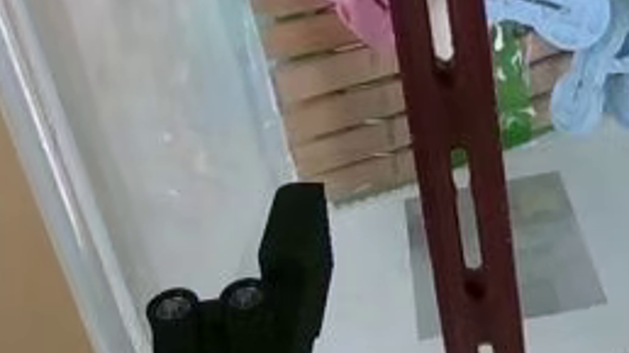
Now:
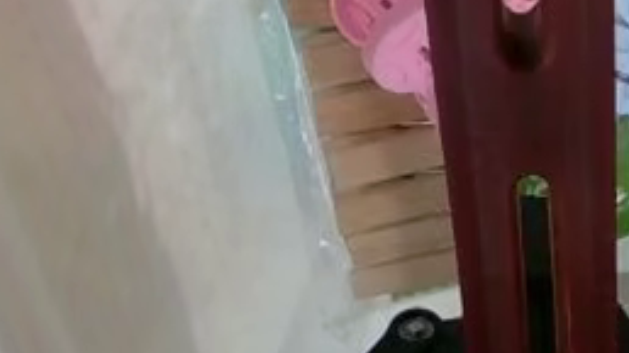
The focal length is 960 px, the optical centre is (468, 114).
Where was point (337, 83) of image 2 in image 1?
[280, 16]
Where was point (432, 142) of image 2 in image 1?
[360, 62]
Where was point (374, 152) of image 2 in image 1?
[312, 72]
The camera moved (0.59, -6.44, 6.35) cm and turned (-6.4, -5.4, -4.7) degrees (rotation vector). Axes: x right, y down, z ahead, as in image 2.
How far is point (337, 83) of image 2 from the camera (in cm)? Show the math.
In image 1: (280, 16)
Lens distortion: small
Without the rotation = (280, 16) rotated by (6.4, 5.4, 4.7) degrees = (383, -103)
Disparity in y = -103 - 83 = -186 px
Pixels from centre = -103 - 114 = -217 px
Depth = (focal length * move down - pixels from centre * move ahead) / disparity = (960 * (-6.44) - (-217) * 6.35) / (-186) = (-6182.4 - (-1377.95)) / (-186) = -4804.45 / (-186) = 25.8 cm
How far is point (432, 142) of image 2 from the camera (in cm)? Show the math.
In image 1: (360, 62)
Lens distortion: small
Without the rotation = (360, 62) rotated by (6.4, 5.4, 4.7) degrees = (459, -51)
Disparity in y = -51 - 142 = -193 px
Pixels from centre = -51 - 114 = -165 px
Depth = (focal length * move down - pixels from centre * move ahead) / disparity = (960 * (-6.44) - (-165) * 6.35) / (-193) = (-6182.4 - (-1047.75)) / (-193) = -5134.65 / (-193) = 26.6 cm
